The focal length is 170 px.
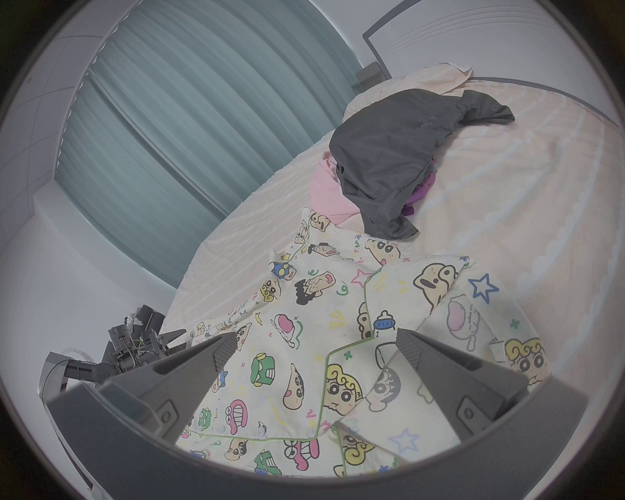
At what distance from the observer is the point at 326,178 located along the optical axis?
0.302 meters

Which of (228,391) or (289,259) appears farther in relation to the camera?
(289,259)

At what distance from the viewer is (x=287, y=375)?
0.539 ft

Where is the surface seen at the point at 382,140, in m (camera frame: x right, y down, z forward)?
(0.117, -0.181, 0.237)

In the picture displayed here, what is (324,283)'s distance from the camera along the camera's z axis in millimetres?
209

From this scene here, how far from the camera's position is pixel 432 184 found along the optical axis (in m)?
0.215

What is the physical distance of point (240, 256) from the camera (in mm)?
502

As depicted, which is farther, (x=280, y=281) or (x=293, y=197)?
(x=293, y=197)

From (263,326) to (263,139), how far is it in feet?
4.563

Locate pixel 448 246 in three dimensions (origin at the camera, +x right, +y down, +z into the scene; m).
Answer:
(0.149, -0.003, 0.153)

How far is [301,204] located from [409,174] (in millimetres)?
305

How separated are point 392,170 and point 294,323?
244mm

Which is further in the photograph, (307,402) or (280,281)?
(280,281)

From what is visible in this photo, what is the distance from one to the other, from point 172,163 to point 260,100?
91.3 centimetres

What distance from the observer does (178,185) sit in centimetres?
123.2

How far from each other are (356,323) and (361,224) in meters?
0.157

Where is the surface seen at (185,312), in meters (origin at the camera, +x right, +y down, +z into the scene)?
(-0.507, 0.252, 0.554)

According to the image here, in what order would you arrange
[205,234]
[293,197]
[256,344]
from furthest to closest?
[205,234]
[293,197]
[256,344]

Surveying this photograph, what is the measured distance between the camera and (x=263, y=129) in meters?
1.116

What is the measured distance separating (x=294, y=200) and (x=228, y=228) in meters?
0.591

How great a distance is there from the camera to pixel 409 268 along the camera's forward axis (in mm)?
145

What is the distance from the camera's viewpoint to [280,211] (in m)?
0.525

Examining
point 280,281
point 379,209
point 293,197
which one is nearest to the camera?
point 379,209
